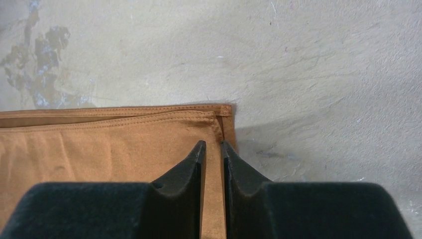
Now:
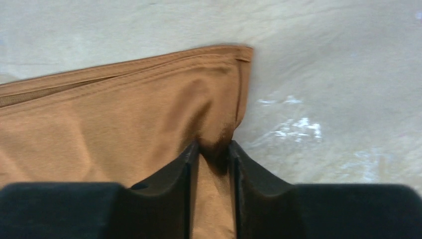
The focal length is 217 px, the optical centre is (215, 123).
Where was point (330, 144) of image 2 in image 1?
hidden
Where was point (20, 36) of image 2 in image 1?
[103, 80]
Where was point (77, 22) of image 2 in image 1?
[134, 73]
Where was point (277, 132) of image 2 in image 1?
hidden
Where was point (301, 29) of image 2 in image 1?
[301, 91]
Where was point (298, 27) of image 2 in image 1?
[298, 89]
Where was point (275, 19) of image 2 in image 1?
[277, 81]
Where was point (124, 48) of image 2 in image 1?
[159, 94]
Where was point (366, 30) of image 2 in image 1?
[371, 97]
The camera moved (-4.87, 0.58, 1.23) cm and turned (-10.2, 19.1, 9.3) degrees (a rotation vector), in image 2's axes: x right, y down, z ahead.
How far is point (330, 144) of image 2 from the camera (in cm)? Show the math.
Match in image 1: hidden, so can't triangulate
Depth by eye ≈ 14.9 cm
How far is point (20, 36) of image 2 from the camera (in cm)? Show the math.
Match in image 1: (103, 80)
Lens distortion: small
With the camera's turn undone = (103, 80) rotated by (10.2, -19.1, -9.3) degrees = (-36, 51)
Shift in x = -36 - 20 = -56 px
Pixels from centre = -36 - 215 = -251 px
Depth = (focal length · move right - pixels from centre · move ahead) / shift = (217 · (-4.87) - (-251) · 1.23) / (-56) = (-1056.79 - (-308.73)) / (-56) = -748.06 / (-56) = 13.4 cm
